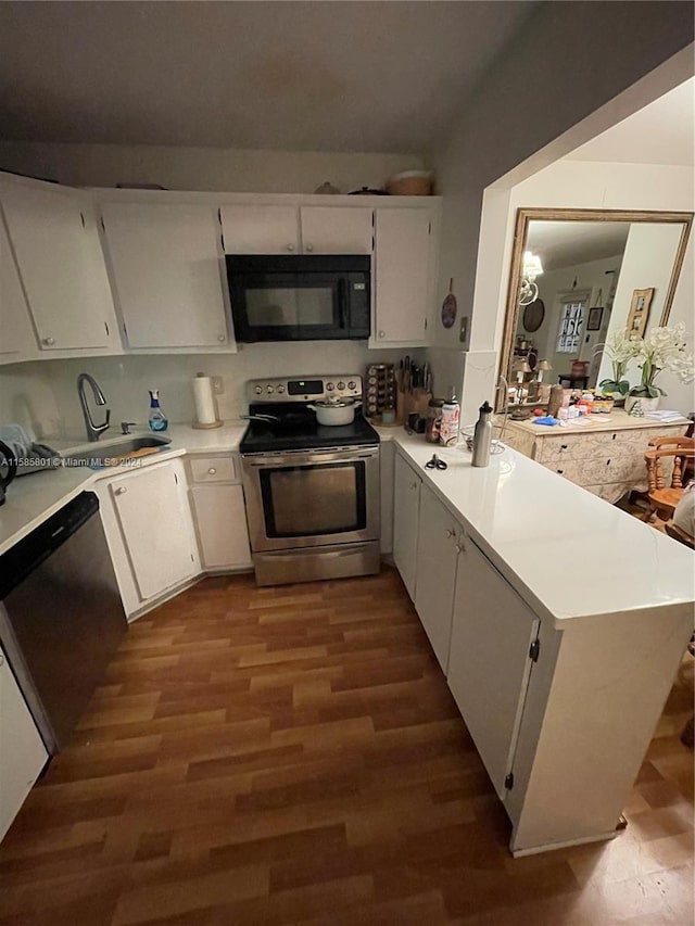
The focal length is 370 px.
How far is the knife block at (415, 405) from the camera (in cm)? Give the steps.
Edge pixels: (404, 390), (404, 425)
Physical size ≈ 22.4 cm
Apparent size = 425 - 390 = 35 px
Depth = focal length · physical size / apparent size = 370 · 22.4 / 35 = 236.8 cm
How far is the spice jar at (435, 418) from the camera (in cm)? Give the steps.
Edge pixels: (436, 398), (431, 443)
Physical size ≈ 24.5 cm
Apparent size = √((436 - 431)² + (443 - 398)²) = 45 px
Depth = focal length · physical size / apparent size = 370 · 24.5 / 45 = 201.4 cm
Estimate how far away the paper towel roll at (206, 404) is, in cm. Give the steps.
Edge pixels: (201, 374), (208, 427)
Physical size ≈ 34.6 cm
Apparent size = √((208 - 201)² + (427 - 374)²) = 53 px
Depth = focal length · physical size / apparent size = 370 · 34.6 / 53 = 241.5 cm
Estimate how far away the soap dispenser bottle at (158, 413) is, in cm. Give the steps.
Edge pixels: (154, 389), (159, 432)
Physical size ≈ 27.7 cm
Apparent size = √((159 - 154)² + (432 - 389)²) = 43 px
Depth = focal length · physical size / apparent size = 370 · 27.7 / 43 = 238.3 cm
